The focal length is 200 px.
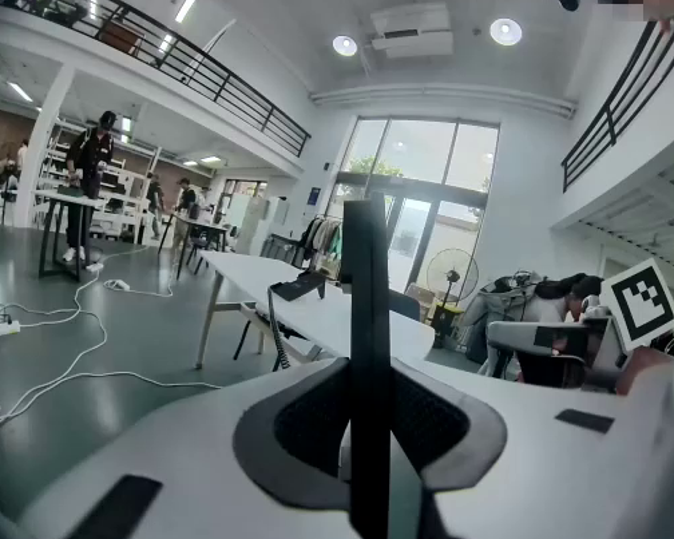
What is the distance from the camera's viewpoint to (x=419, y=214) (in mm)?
3752

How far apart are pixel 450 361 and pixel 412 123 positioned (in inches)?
197.45

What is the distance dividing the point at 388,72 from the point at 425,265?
15.242 feet

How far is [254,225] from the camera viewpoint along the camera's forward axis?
5093mm

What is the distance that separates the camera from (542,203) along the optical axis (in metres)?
2.285

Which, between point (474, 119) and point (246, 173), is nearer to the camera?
point (474, 119)

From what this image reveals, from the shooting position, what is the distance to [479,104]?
9.254 ft

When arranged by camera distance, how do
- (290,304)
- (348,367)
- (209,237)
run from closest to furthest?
1. (348,367)
2. (290,304)
3. (209,237)

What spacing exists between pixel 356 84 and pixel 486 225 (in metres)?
4.556

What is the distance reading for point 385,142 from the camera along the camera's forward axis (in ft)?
13.749

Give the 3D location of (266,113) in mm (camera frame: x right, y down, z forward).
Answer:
(-1719, -3546, 3865)

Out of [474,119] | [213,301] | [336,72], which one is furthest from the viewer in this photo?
[336,72]

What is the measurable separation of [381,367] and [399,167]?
4695 mm

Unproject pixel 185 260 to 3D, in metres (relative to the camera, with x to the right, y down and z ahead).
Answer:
(-2.470, -0.125, 2.960)

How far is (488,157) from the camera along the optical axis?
297.6 centimetres

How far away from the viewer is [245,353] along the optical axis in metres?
1.450

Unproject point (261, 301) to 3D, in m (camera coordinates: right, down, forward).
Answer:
(-0.246, 0.104, 0.647)

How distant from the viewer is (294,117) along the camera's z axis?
4.451 metres

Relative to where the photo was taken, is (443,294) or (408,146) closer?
(443,294)

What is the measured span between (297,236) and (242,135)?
8.200 feet

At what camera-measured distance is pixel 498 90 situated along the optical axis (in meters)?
2.178

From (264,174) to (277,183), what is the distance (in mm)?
529
